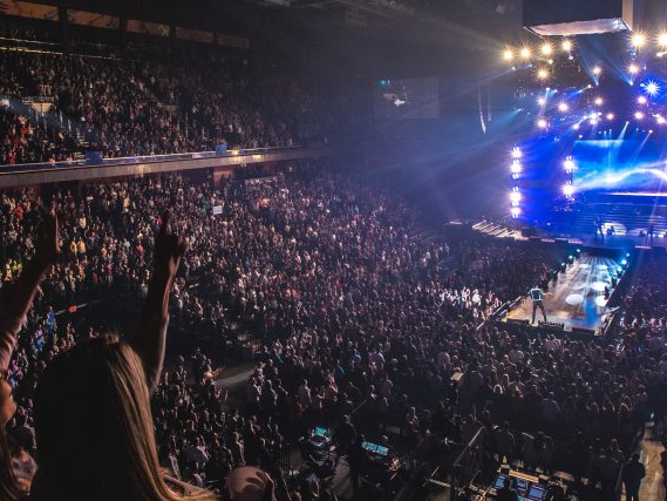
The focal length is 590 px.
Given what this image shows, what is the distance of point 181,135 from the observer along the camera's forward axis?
2397 cm

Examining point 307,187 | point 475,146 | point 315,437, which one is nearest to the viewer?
point 315,437

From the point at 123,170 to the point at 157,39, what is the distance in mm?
8618

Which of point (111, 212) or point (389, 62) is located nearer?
point (111, 212)

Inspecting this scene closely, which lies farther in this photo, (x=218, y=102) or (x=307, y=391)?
(x=218, y=102)

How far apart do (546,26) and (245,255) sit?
479 inches

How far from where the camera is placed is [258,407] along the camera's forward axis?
38.2 ft

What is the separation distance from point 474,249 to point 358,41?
1655cm

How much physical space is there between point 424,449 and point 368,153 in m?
26.2

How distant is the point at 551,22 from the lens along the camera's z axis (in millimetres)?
12301

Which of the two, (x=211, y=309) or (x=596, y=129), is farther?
(x=596, y=129)

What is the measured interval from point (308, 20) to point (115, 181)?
16.4m

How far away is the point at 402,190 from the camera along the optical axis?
3538 cm

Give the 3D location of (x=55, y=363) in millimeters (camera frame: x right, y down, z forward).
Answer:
(-609, 243, 1293)

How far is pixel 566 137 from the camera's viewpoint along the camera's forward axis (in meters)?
30.8

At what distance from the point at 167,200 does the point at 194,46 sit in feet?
34.2

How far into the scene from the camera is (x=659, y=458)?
1172cm

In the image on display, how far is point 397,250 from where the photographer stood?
24.8 m

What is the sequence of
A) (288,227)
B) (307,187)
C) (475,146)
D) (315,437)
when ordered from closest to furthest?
(315,437) → (288,227) → (307,187) → (475,146)

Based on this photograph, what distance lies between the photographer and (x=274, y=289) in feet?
60.4

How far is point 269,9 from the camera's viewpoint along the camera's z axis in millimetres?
30137

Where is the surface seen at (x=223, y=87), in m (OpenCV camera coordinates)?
(-5.43, -8.02, 28.25)

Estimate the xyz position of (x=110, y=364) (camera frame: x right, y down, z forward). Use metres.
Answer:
(-0.48, 0.24, 1.27)
